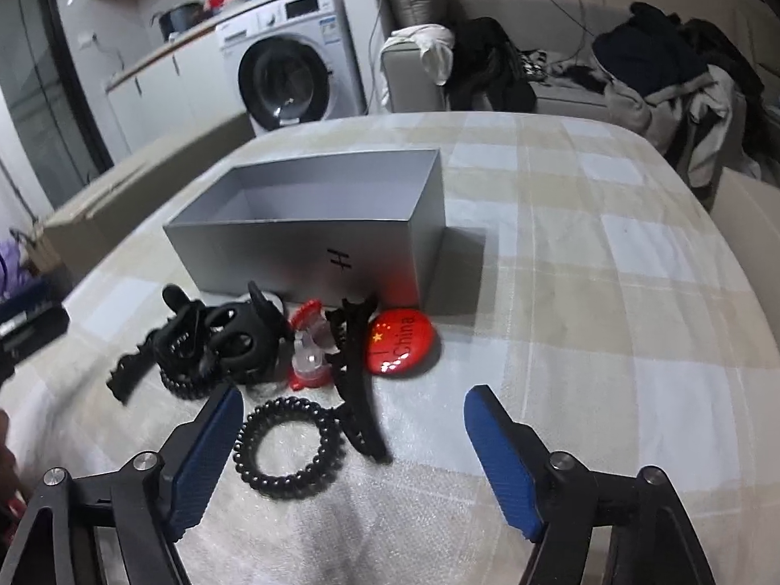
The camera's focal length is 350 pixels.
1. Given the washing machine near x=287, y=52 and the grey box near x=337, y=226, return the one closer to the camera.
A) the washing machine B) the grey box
B
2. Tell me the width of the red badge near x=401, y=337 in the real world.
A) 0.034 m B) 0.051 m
A
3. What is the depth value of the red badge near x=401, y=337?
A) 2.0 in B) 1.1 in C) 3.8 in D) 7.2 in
D
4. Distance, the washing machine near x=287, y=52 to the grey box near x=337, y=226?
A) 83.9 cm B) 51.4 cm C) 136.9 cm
C
